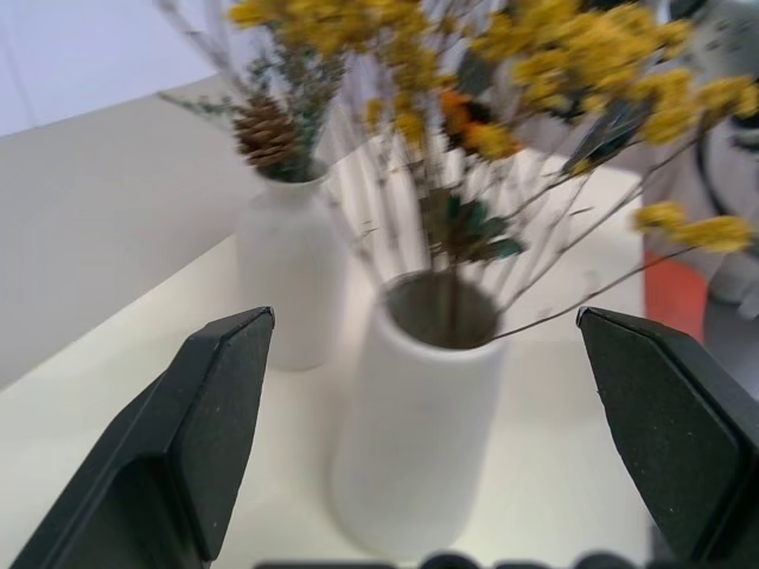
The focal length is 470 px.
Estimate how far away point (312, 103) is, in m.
0.26
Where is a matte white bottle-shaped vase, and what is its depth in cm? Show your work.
Location: (291, 248)
Edge pixels: (240, 274), (346, 262)
Size in pixels = sqrt((346 - 240)**2 + (274 - 262)**2) = 107 px
Actual size ~ 7.0 cm
Depth = focal length * actual size / size in pixels = 470 * 7.0 / 107 = 30.7 cm
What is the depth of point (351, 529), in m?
0.25
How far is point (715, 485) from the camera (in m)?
0.06
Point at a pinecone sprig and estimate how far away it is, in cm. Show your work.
Location: (265, 130)
Edge pixels: (241, 107), (283, 159)
Size in pixels = sqrt((283 - 241)**2 + (159 - 107)**2) = 67 px
Actual size ~ 3.6 cm
Depth = focal length * actual size / size in pixels = 470 * 3.6 / 67 = 25.3 cm
